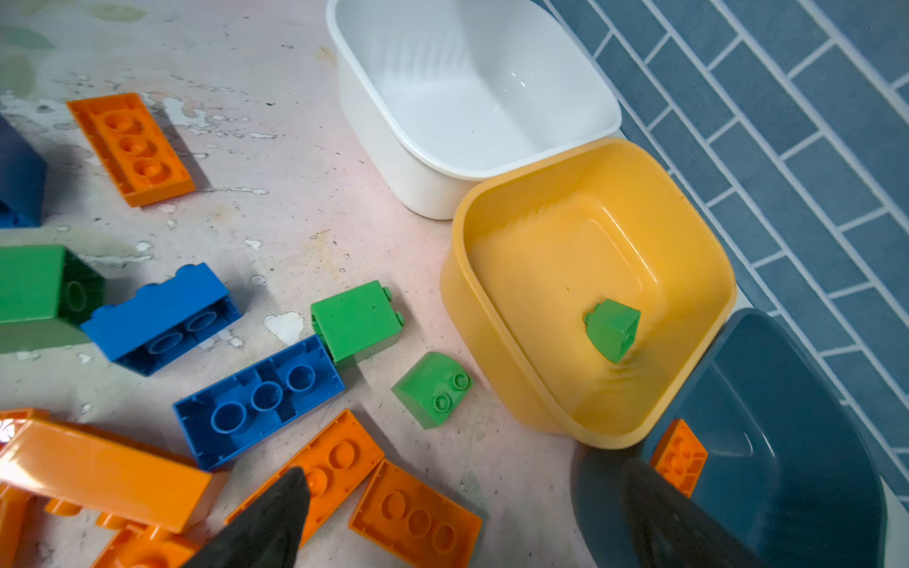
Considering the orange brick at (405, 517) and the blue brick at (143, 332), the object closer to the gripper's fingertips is the orange brick.
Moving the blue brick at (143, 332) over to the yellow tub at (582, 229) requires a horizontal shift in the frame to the right.
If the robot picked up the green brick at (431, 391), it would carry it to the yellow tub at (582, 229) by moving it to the right in the frame.
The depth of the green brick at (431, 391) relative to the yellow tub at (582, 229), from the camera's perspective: closer.
